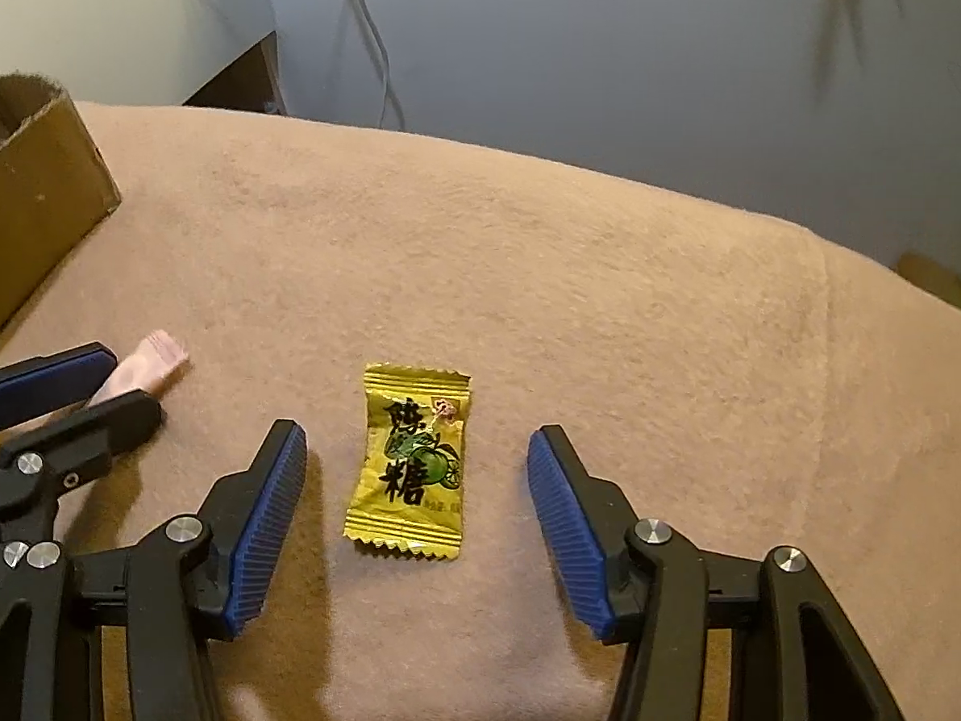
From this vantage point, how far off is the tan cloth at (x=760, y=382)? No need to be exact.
Depth: 12 cm.
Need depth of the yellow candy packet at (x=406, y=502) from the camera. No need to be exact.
11 cm.
